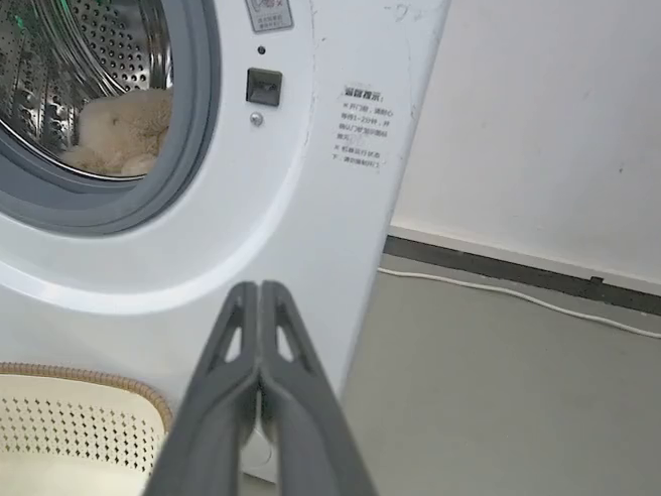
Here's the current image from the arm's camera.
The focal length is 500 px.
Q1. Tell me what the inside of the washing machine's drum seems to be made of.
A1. The drum seems to be made of shiny perforated metal.

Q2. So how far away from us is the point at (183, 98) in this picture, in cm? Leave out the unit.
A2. 35.8

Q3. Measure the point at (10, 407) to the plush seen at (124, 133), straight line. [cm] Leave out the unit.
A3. 35.8

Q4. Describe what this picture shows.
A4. A gray gripper points toward an open white front-loading washing machine with a fluffy beige item inside, next to a cream basket on the lower left and a gray floor and white wall on the right.

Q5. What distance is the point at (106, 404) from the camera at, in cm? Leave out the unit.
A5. 52.7

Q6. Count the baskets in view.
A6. One basket

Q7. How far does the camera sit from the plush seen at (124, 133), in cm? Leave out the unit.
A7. 58.7

